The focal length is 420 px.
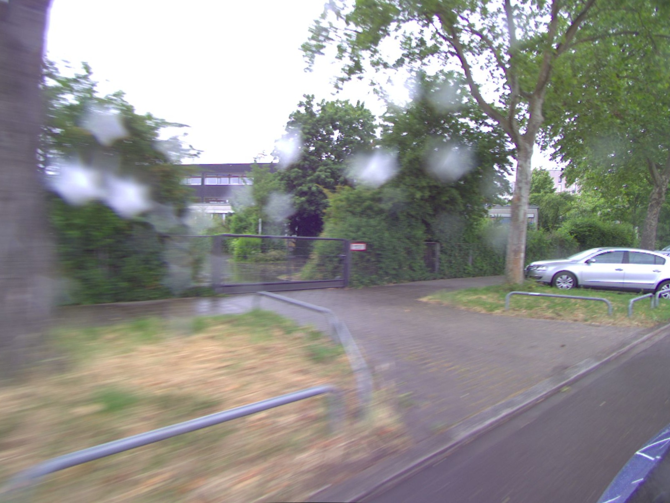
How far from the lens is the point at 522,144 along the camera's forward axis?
11256mm

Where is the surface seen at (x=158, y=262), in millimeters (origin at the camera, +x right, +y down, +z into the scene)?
(-3585, 213, 8249)

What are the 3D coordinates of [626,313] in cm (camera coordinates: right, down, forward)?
(585, 119, 867)

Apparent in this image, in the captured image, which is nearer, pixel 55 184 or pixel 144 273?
pixel 55 184

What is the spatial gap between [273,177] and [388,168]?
16734 mm

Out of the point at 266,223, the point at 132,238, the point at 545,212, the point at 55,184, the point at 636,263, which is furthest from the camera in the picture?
the point at 545,212

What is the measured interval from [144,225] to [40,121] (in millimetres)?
4780

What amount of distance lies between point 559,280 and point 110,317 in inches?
488

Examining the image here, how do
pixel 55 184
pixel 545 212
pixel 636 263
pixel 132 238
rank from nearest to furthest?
pixel 55 184, pixel 132 238, pixel 636 263, pixel 545 212

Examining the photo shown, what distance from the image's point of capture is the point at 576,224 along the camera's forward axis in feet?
82.3

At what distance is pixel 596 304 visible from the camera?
365 inches

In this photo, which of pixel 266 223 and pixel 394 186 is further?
pixel 266 223

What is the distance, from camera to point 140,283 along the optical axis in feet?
26.6

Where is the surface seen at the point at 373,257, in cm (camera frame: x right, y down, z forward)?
(115, 17, 1273)

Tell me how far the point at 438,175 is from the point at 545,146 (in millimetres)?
8530

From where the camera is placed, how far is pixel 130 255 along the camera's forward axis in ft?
25.7

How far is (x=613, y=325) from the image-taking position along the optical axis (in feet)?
26.1

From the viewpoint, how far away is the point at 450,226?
15.4m

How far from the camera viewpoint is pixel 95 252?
7.58 m

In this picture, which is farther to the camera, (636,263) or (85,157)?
(636,263)

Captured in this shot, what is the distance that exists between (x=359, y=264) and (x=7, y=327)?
8.67 m

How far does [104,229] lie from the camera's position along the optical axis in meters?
7.45

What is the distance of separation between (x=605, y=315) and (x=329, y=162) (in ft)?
69.6
